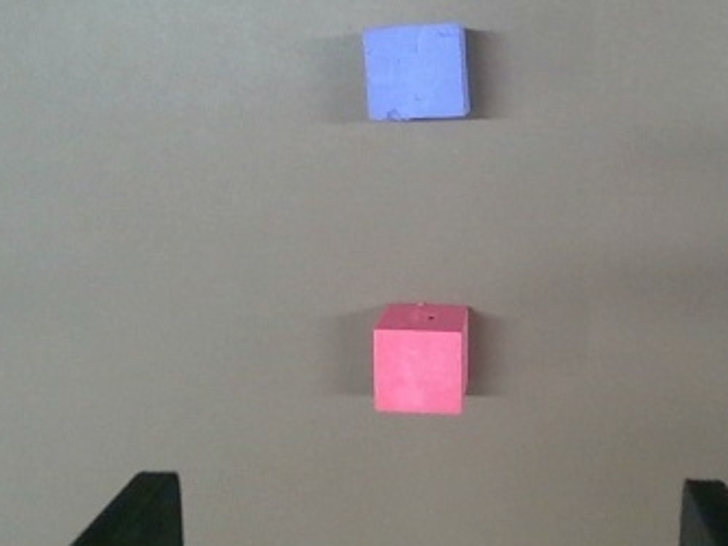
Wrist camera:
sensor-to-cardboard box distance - No cardboard box in view
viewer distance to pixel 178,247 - 65.3 cm
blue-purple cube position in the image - 416,73
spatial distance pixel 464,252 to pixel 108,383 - 29.5 cm
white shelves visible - Nope
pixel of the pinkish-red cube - 418,363
